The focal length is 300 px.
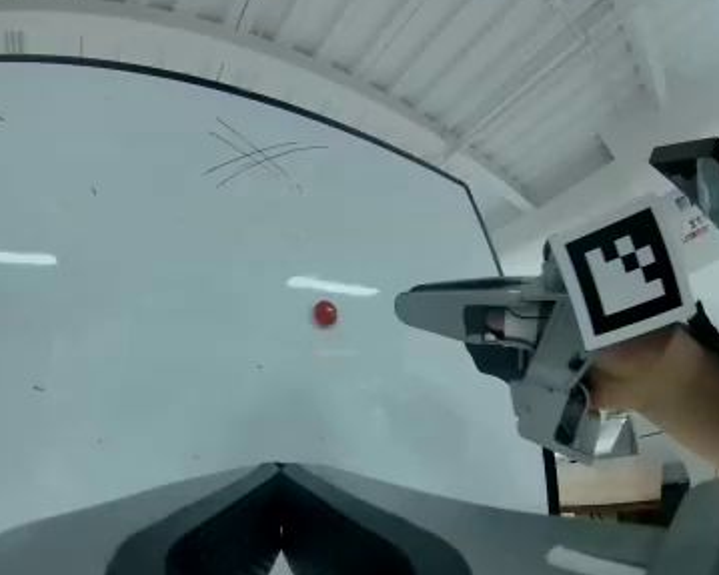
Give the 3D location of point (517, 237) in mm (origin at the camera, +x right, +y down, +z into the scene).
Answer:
(1880, -605, 3574)

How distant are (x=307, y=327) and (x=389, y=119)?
81.28 inches

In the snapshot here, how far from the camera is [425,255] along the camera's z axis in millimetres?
569

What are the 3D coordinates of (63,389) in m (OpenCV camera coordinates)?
(-0.225, 0.076, 0.153)

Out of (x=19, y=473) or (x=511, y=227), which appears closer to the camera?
(x=19, y=473)

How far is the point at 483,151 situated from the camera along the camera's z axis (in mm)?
2634

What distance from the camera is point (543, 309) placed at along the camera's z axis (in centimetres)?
20.0

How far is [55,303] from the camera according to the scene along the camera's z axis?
0.17 m

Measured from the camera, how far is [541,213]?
11.260 feet

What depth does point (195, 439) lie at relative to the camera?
0.678ft

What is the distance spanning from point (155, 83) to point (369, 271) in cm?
43.8

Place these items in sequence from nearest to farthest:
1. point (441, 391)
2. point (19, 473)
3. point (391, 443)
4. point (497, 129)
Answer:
point (19, 473) → point (391, 443) → point (441, 391) → point (497, 129)

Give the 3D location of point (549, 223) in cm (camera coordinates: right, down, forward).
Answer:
(218.5, -74.9, 336.4)

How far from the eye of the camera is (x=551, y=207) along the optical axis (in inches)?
132.62

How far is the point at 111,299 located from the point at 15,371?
0.340 feet

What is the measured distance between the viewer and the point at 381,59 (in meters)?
1.71

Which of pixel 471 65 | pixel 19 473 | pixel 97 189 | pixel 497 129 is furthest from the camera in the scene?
pixel 497 129

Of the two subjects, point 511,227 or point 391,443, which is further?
point 511,227

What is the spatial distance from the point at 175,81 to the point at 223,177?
0.730 feet

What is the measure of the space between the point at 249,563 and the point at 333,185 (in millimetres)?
491

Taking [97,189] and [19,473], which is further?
[97,189]

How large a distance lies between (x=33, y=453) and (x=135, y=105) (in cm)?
43.4

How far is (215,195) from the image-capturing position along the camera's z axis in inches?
13.07
